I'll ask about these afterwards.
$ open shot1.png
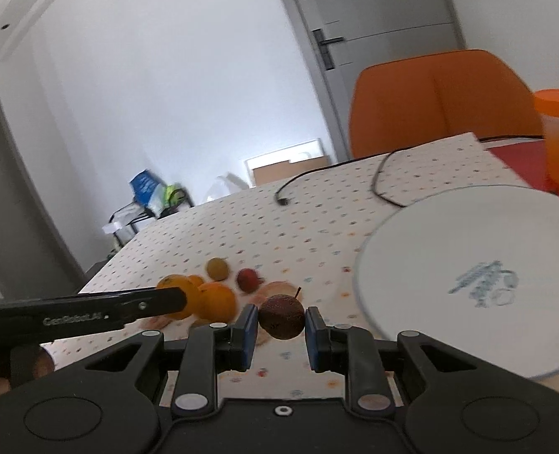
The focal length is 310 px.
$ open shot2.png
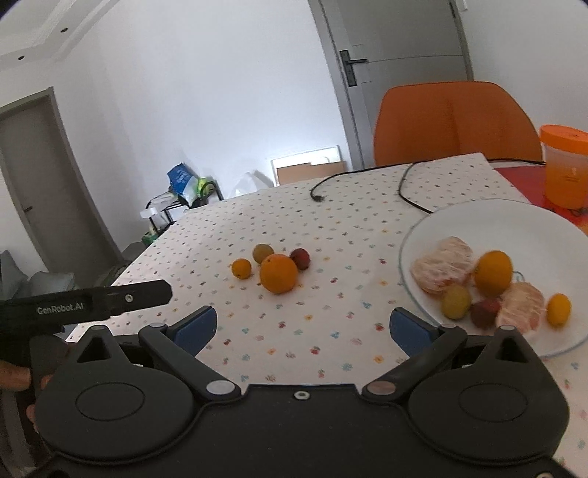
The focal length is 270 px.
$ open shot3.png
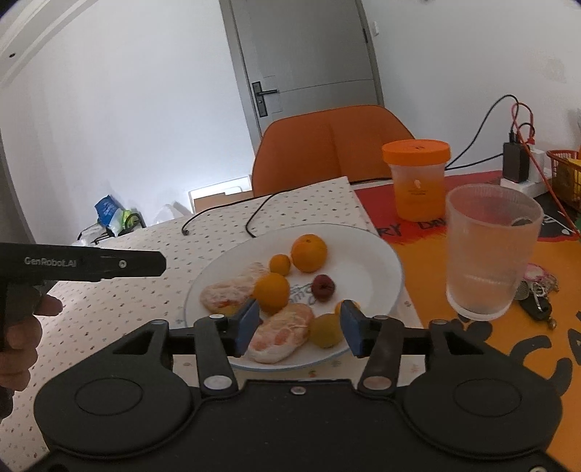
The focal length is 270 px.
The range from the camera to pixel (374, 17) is four feet.
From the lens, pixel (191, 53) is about four feet away.
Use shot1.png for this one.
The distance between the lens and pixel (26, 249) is six feet.
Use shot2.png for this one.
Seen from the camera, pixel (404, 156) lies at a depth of two feet.
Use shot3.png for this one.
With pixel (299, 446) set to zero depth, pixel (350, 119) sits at two feet.
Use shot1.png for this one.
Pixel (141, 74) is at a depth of five feet.
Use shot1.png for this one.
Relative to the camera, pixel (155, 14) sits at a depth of five feet.
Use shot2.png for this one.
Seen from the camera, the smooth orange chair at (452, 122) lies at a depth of two feet.
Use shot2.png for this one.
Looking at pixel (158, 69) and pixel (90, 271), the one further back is pixel (90, 271).
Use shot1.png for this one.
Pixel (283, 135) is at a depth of six feet.
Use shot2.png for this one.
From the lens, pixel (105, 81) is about five feet away.
